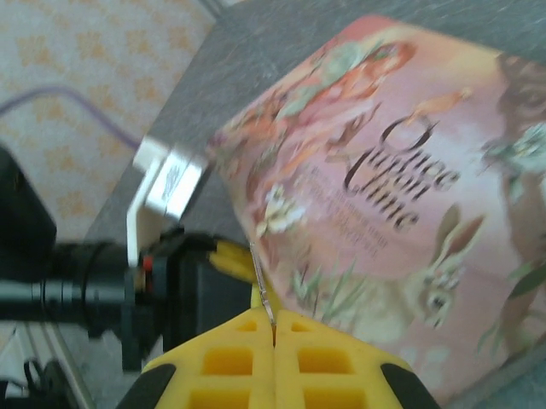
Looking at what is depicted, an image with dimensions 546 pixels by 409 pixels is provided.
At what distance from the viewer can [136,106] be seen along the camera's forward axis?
27.98 inches

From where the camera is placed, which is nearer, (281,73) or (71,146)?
(281,73)

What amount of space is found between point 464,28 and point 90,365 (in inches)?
22.87

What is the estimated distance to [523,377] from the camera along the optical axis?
0.182 m

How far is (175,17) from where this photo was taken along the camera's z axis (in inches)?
28.75

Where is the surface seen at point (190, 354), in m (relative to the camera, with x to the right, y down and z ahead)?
(-0.018, 0.031, 0.068)

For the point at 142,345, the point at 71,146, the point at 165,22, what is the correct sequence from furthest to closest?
1. the point at 165,22
2. the point at 71,146
3. the point at 142,345

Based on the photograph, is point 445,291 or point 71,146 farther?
point 71,146

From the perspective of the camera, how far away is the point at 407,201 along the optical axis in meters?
0.177

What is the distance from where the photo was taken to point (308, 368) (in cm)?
7.2

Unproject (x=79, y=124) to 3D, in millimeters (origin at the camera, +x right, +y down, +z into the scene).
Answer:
(-383, -150, 643)

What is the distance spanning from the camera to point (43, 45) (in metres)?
0.583

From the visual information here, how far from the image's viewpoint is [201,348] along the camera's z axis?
0.071m

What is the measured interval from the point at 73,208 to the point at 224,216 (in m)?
0.430

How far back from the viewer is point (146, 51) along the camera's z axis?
0.703 m

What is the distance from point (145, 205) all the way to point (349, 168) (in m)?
0.128

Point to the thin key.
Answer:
(262, 285)
